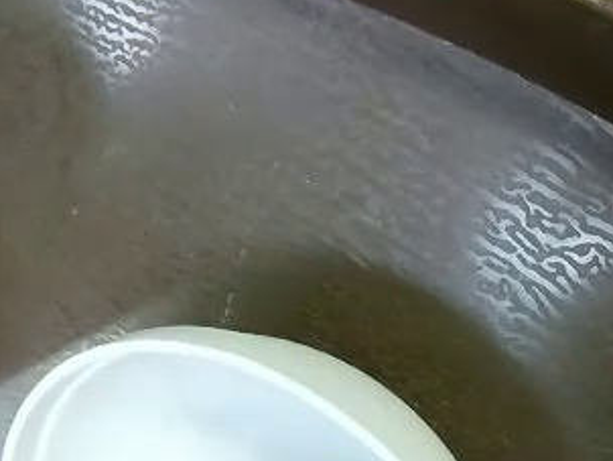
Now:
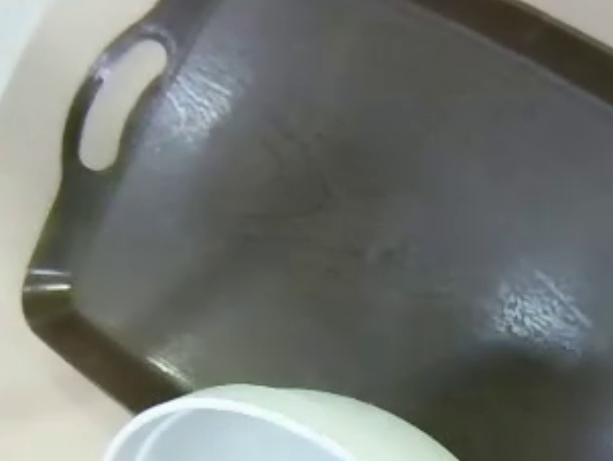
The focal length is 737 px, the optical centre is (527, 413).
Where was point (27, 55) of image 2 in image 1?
out of view
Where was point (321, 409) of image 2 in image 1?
moved
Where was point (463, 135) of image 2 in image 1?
[145, 148]
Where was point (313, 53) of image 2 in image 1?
out of view
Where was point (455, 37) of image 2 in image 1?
out of view
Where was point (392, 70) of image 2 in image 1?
[30, 39]
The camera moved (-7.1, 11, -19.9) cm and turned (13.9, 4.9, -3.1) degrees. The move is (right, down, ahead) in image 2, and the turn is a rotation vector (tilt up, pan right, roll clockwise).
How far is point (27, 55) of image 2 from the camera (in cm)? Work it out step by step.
Same point in image 1: out of view, so can't triangulate
Estimated depth ≈ 37.8 cm
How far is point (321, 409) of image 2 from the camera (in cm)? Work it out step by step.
Same point in image 1: it moved, so can't triangulate
Estimated depth ≈ 12.5 cm
